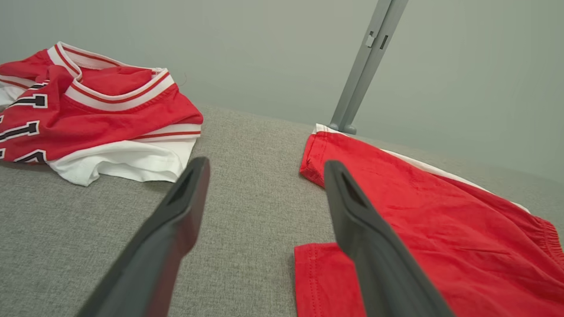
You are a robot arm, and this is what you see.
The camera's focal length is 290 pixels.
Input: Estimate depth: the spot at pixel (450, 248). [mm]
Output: In camera coordinates, the spot at pixel (450, 248) has a depth of 281 mm.
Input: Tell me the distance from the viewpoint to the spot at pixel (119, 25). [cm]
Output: The spot at pixel (119, 25) appears at a camera distance of 57.3 cm.
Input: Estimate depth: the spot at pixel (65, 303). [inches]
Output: From the viewpoint of this photo, the spot at pixel (65, 303) is 6.4 in away.
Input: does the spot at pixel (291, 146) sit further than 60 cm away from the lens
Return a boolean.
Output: False
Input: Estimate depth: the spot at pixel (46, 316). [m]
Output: In camera coordinates, the spot at pixel (46, 316) has a depth of 0.153 m.
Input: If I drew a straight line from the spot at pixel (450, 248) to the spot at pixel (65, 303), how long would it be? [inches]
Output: The spot at pixel (450, 248) and the spot at pixel (65, 303) are 12.2 in apart.
